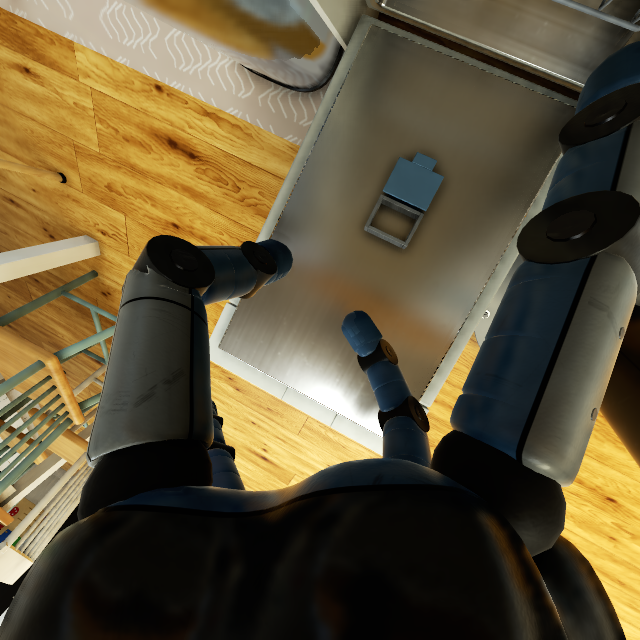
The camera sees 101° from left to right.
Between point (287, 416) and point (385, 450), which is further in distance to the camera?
point (287, 416)

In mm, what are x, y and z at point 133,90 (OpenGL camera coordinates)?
(-567, 698, -793)

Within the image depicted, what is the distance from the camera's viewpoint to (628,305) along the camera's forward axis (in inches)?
1.75

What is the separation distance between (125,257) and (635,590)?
2.672 m

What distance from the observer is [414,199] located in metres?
0.431

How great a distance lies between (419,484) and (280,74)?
0.733 meters

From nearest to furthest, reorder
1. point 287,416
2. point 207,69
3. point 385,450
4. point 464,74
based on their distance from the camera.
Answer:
point 385,450 → point 464,74 → point 207,69 → point 287,416

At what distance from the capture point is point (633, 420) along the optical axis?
1.265 feet

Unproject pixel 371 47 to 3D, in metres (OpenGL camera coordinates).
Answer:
(0.089, 0.472, -0.452)

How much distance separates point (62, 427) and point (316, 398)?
1.216 m

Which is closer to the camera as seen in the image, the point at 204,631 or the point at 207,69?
the point at 204,631

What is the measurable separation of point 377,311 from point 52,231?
1634mm

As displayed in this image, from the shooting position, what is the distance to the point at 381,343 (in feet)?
0.460

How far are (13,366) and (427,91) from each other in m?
1.583

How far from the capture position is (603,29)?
39.2cm

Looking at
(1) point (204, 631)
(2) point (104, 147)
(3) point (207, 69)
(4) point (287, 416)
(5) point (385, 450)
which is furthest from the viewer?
(4) point (287, 416)

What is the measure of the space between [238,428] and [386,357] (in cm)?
165.6

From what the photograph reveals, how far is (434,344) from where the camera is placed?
0.464 m

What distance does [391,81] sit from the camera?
1.479 feet

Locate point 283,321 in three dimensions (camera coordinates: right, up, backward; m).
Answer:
(-0.069, -0.003, -0.494)

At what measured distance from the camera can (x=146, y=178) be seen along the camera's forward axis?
93.0 cm

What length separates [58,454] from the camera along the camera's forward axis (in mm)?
1472

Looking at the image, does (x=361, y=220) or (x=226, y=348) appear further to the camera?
(x=226, y=348)
